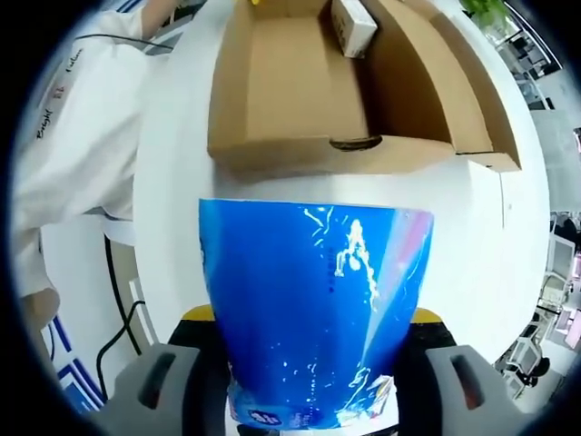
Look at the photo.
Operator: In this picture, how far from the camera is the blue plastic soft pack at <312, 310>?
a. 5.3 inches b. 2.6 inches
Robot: b
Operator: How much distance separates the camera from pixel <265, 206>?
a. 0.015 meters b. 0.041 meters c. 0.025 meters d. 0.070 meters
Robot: d
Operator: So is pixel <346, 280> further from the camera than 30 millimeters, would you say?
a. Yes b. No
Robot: a
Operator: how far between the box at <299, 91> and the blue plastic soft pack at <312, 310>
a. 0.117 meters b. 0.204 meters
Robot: b
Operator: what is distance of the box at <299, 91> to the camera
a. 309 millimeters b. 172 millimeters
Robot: b
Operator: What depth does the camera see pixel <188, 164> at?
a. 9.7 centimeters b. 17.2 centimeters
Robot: b
